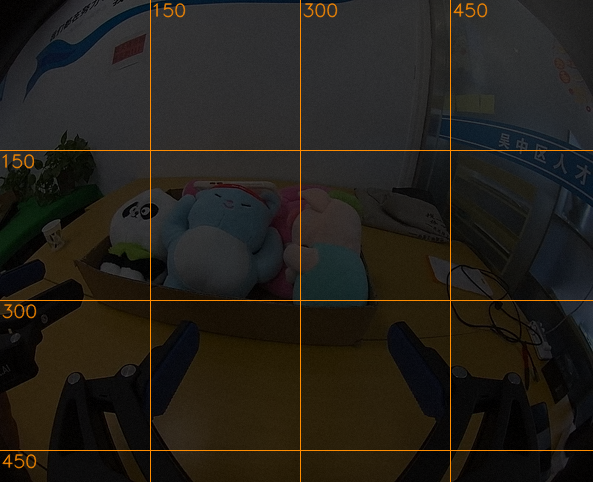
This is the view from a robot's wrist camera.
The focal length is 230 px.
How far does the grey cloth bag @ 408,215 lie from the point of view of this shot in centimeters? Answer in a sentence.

I'd estimate 62.3 cm.

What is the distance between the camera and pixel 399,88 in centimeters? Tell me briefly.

Looks like 66.2 cm.

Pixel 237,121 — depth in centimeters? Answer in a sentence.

I'd say 79.3 cm.

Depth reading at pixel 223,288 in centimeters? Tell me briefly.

26.4 cm or so.

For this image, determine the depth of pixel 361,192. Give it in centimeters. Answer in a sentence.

The depth is 81.9 cm.

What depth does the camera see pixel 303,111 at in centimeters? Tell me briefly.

About 76.3 cm.

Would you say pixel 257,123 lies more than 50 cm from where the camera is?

Yes.

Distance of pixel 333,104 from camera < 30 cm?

No.

